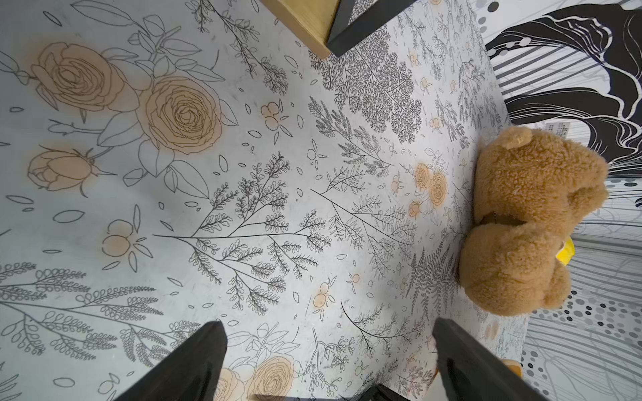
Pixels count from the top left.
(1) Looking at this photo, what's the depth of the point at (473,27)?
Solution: 12.8 in.
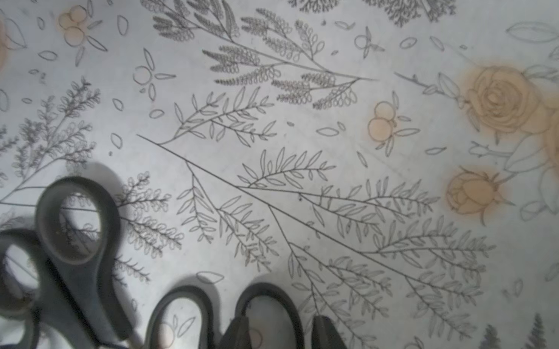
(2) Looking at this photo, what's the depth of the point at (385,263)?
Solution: 4.1 in.
